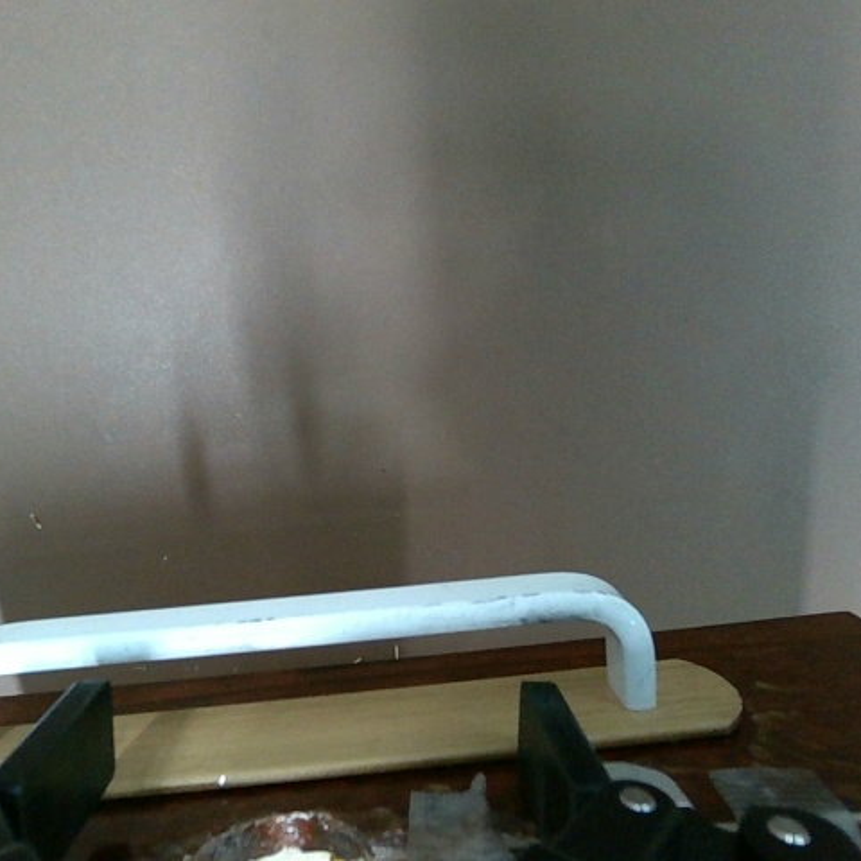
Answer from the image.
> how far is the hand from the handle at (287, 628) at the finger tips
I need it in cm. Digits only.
2.3
